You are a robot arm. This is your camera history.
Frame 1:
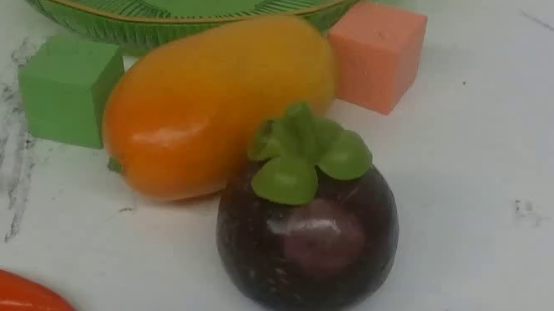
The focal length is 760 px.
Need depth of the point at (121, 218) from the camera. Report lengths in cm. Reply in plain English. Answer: The point at (121, 218) sits 30.8 cm from the camera.
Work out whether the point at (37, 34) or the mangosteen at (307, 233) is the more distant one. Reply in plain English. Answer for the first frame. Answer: Of the point at (37, 34) and the mangosteen at (307, 233), the camera is farther from the point at (37, 34).
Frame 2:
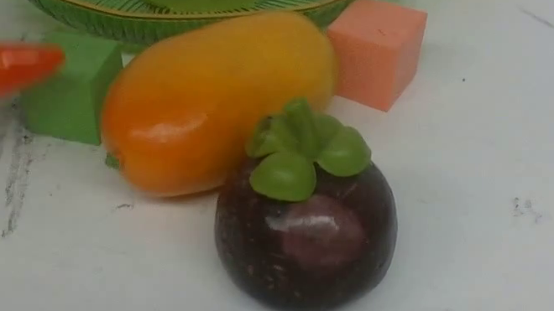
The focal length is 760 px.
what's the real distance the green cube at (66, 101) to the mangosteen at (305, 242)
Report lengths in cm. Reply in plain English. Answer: The distance of the green cube at (66, 101) from the mangosteen at (305, 242) is about 14.2 cm.
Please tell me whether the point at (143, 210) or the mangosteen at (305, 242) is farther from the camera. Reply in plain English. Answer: As for the point at (143, 210) and the mangosteen at (305, 242), the farther away is the point at (143, 210).
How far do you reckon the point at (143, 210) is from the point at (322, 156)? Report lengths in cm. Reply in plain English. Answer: The direct distance between the point at (143, 210) and the point at (322, 156) works out to 9.6 cm.
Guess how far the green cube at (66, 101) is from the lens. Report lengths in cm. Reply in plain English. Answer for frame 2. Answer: Along the camera's viewing axis, the green cube at (66, 101) is 32.6 cm out.
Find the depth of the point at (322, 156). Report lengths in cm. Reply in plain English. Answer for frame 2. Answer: The depth at the point at (322, 156) is 24.6 cm.
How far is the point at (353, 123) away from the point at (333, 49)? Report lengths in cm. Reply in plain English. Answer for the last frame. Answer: distance from the point at (353, 123) to the point at (333, 49) is roughly 4.1 cm
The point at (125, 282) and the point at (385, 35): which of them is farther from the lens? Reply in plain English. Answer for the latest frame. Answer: Seen from the camera, of the point at (125, 282) and the point at (385, 35) the further one is the point at (385, 35).
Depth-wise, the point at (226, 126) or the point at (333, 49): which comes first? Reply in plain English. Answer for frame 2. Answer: Measured from the camera, the closer of the point at (226, 126) and the point at (333, 49) is the point at (226, 126).
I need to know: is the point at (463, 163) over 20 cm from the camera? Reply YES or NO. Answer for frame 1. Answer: YES
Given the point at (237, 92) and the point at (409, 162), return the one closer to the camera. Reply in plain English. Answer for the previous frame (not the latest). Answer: Of the point at (237, 92) and the point at (409, 162), the shallower in depth is the point at (237, 92).
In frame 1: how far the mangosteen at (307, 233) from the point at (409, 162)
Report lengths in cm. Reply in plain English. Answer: In the real scene, the mangosteen at (307, 233) and the point at (409, 162) are separated by 11.3 cm, point to point.
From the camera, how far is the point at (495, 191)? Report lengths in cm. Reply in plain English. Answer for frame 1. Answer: The point at (495, 191) is at a depth of 32.5 cm.
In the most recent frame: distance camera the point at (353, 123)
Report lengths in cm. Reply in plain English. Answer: Looking through the camera, the point at (353, 123) is about 35.9 cm away.
